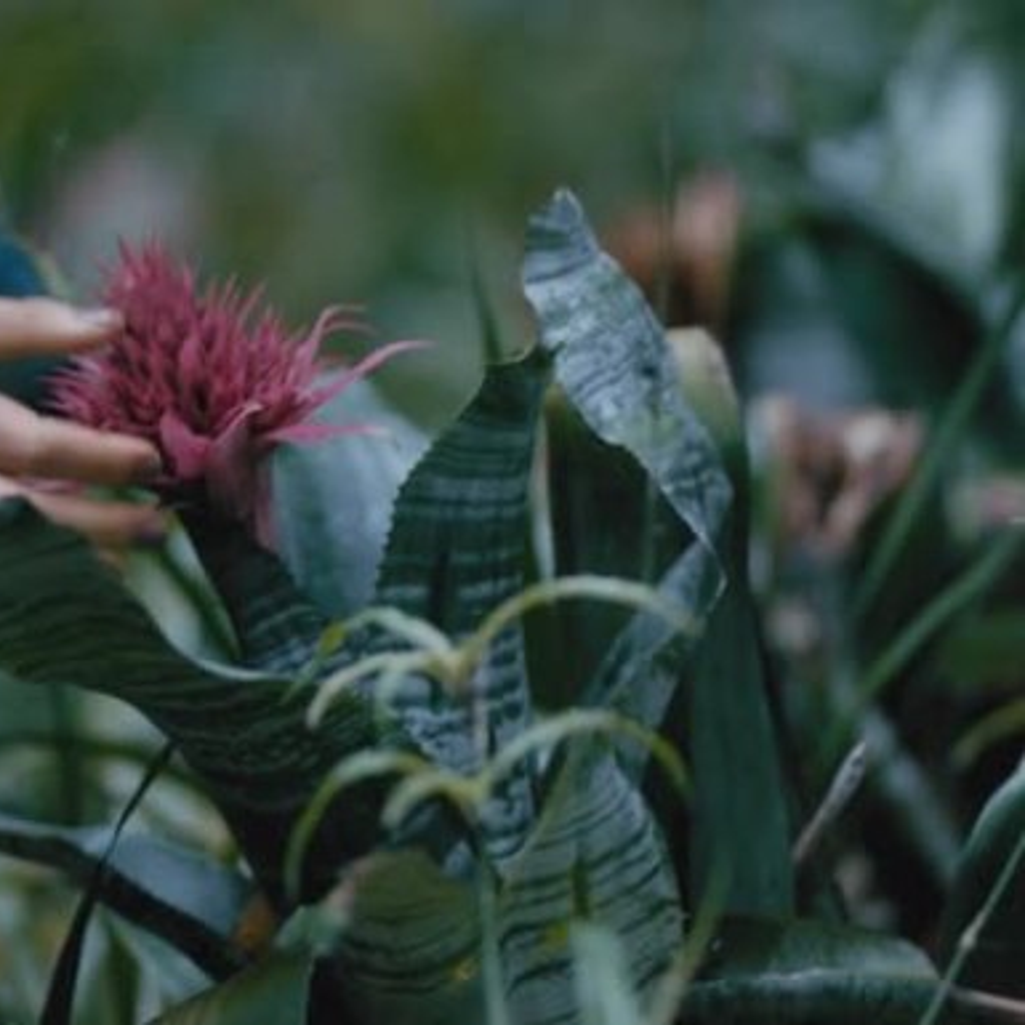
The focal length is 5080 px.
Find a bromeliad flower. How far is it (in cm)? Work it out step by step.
Pixel: (208, 382)
Opposite edges: (105, 299), (360, 429)
Span in the image = √((360 − 105)² + (429 − 299)²) = 286 px
Real span ≈ 12.0 cm
Depth = focal length × real span ÷ span in the image = 5080 × 12.0 ÷ 286 = 213.1 cm
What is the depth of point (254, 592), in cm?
219.1
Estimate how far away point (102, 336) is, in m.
2.133
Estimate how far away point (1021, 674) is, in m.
3.043
